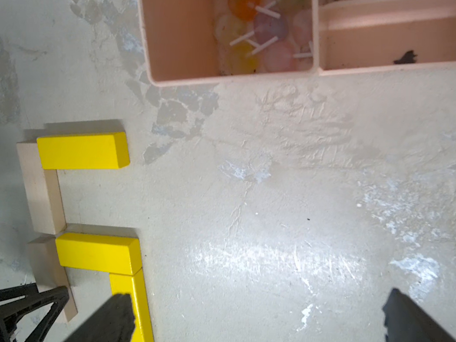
Is the organiser seen at (179, 20) to the gripper's left or to its right? -> Left
Still short of the organiser seen at (179, 20) after the jaws advance 10cm straight ahead? True or false? -> True
Report the organiser seen at (179, 20)'s offset above or below the gripper's aim line in the tool frame. -> Up 8cm
